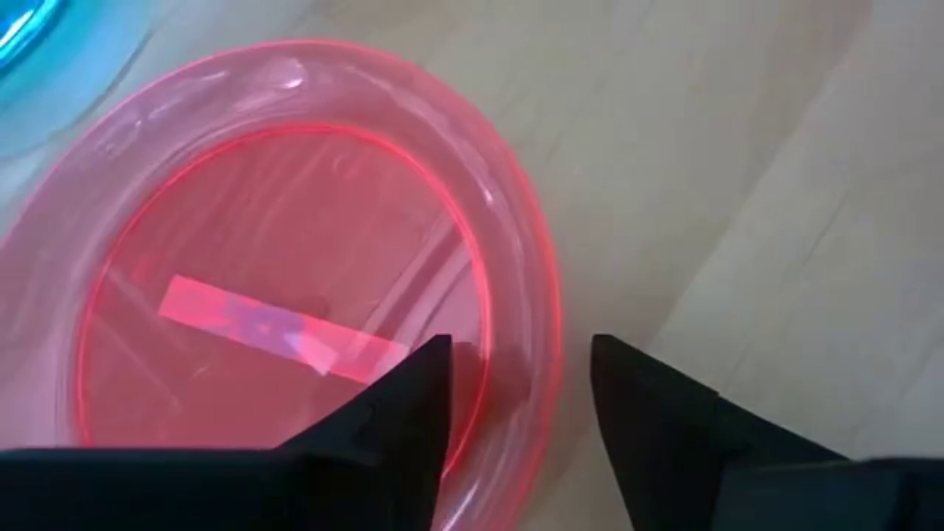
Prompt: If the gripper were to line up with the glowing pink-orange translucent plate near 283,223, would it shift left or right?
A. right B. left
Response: B. left

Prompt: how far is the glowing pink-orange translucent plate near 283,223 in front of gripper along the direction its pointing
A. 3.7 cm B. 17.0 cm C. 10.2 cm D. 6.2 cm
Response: A. 3.7 cm

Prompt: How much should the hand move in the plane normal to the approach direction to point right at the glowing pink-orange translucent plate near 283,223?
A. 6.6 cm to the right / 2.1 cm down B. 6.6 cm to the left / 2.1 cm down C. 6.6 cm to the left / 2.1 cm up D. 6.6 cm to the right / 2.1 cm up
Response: C. 6.6 cm to the left / 2.1 cm up

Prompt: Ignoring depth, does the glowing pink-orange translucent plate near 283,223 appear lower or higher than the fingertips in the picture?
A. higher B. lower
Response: A. higher

